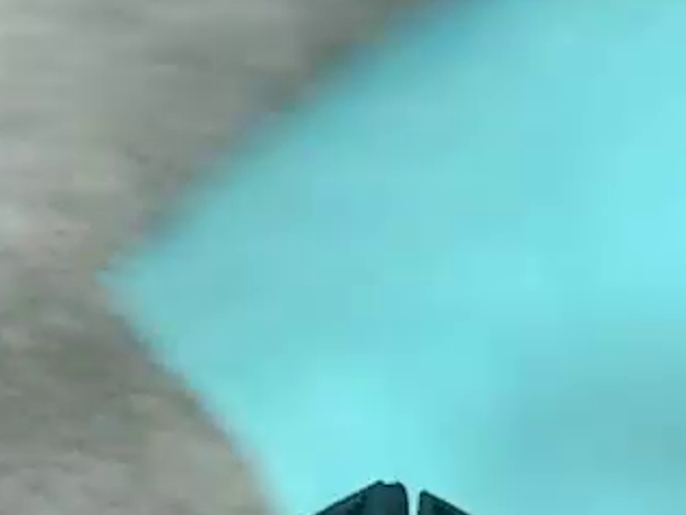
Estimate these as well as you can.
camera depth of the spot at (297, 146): 16 cm
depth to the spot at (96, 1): 15 cm
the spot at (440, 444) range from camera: 17 cm
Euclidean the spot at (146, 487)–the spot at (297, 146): 8 cm
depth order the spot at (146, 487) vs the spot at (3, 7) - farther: the spot at (146, 487)
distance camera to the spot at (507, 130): 15 cm
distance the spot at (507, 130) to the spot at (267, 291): 5 cm
